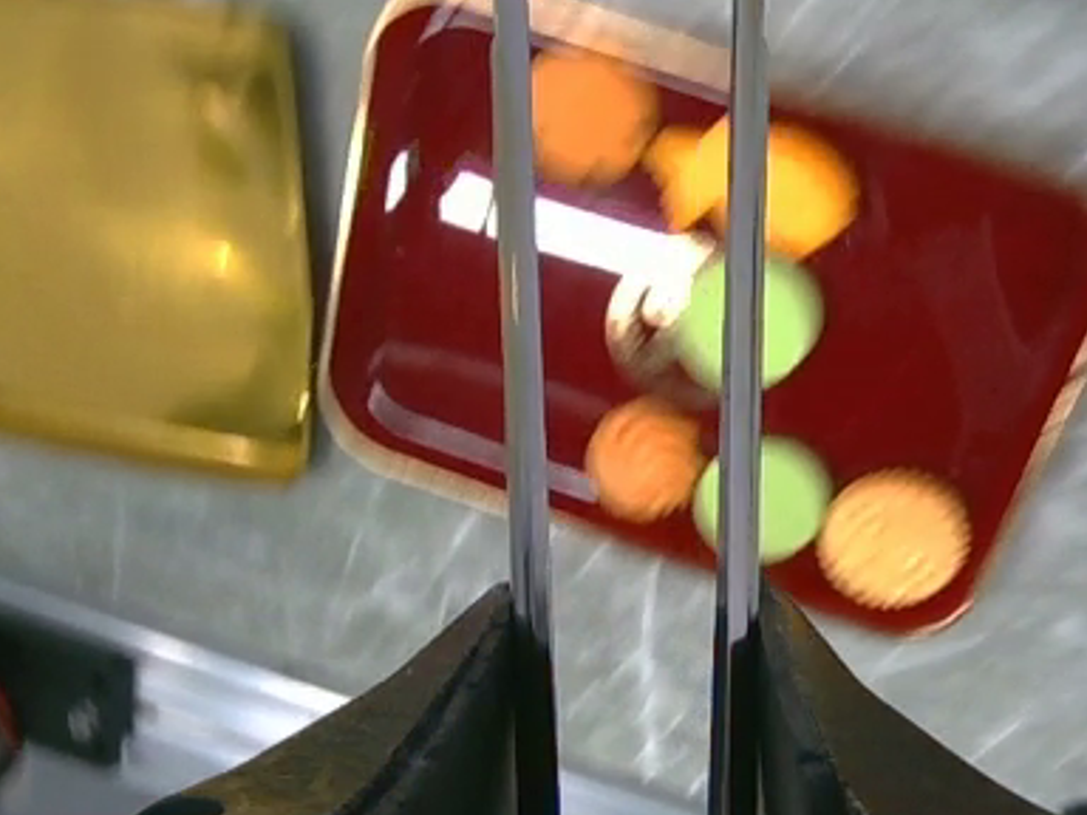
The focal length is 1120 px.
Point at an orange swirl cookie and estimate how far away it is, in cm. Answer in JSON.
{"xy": [893, 547], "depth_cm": 38.1}
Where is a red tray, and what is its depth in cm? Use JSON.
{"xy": [975, 281], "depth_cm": 34.8}
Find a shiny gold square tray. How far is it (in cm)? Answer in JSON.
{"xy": [75, 182], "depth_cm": 39.8}
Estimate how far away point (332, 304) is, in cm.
37.7
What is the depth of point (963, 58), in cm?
32.5
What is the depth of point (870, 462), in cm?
38.1
